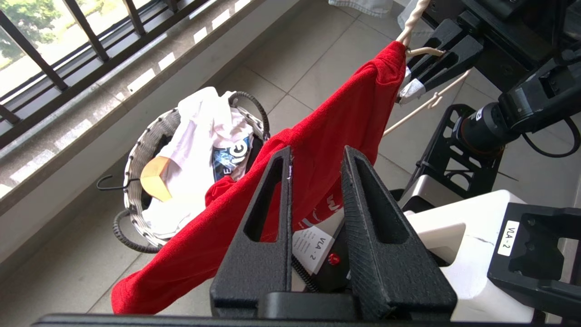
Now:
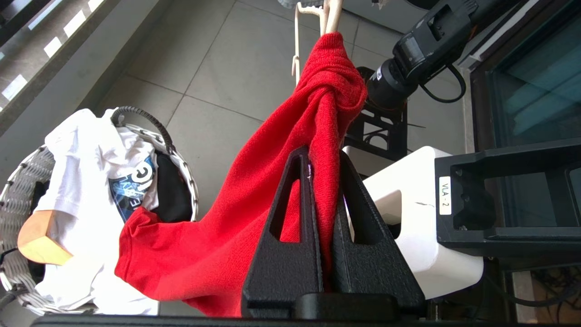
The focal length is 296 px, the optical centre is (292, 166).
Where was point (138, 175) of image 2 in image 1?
[235, 150]
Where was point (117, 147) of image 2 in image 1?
[226, 123]
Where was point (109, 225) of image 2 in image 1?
[202, 183]
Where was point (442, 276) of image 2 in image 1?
[483, 311]
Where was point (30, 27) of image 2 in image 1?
[190, 17]
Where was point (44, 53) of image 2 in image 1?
[193, 38]
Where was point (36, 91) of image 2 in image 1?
[181, 66]
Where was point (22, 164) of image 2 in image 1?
[159, 118]
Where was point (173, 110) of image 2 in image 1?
[274, 104]
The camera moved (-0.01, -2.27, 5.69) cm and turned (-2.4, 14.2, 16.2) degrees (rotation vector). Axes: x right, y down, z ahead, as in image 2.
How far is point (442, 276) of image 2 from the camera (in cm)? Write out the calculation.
In image 1: (483, 311)
Lens distortion: small
Corrected for the turn = (483, 311) rotated by (2.4, -14.2, -16.2) degrees = (416, 238)
Shift in y = 238 - 276 = -38 px
Pixels from centre = 238 - 166 = 72 px
Depth = (focal length × move down - pixels from centre × move ahead) / shift = (296 × (-2.27) - 72 × 5.69) / (-38) = (-671.92 - 409.68) / (-38) = -1081.6 / (-38) = 28.5 cm
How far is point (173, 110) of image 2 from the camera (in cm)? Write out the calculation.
In image 1: (274, 104)
Lens distortion: small
Corrected for the turn = (274, 104) rotated by (2.4, -14.2, -16.2) degrees = (178, 106)
Shift in x = 178 - 173 = 5 px, too small to triangulate
Estimated depth ≈ 106.5 cm
